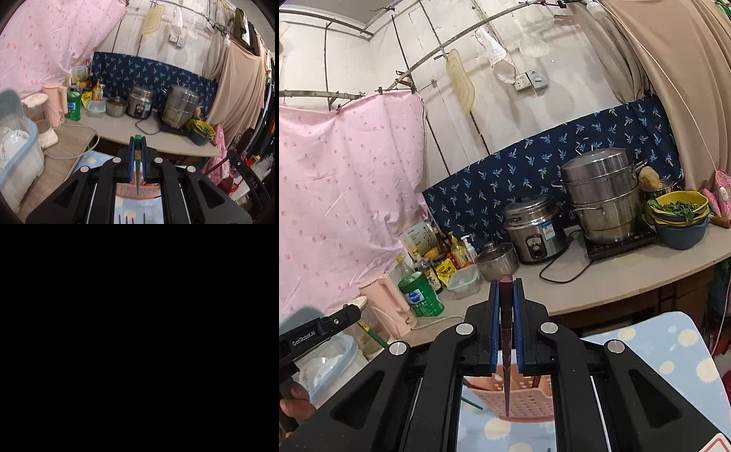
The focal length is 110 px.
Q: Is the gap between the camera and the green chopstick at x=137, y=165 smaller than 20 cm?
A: yes
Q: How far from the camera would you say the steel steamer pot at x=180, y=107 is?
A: 74.2 cm
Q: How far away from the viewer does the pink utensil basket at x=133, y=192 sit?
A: 30.1 cm
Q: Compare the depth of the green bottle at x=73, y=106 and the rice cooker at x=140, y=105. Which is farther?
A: the rice cooker
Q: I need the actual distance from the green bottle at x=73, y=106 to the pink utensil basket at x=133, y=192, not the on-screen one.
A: 58.4 cm
